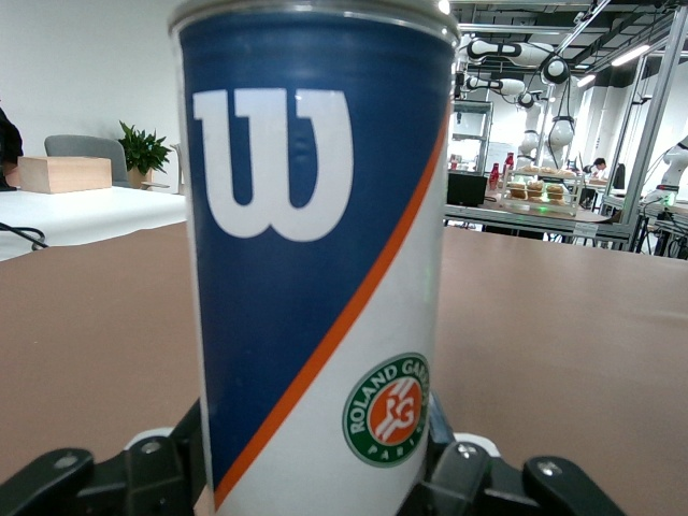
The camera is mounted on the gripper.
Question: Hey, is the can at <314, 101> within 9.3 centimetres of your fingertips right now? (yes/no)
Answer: no

